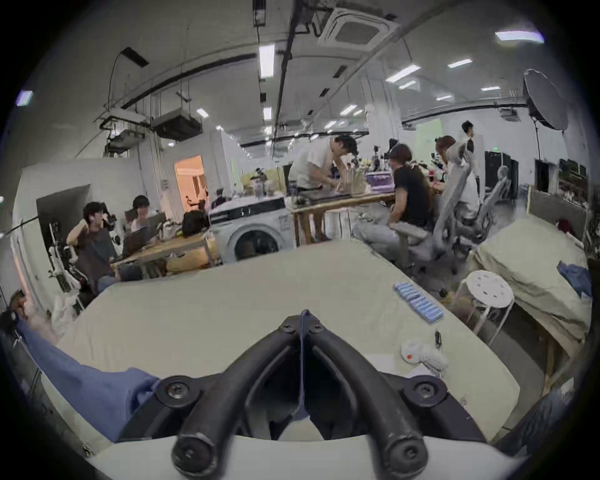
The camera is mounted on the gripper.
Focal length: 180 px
Can you tell if the spot at pixel <260, 225> is more than 2 meters away from the camera? no
dist the spot at pixel <257, 255> to the spot at pixel <299, 161> in m? 1.12 meters
depth from camera for the spot at pixel <200, 360>
Report lengths in m. 0.39 meters
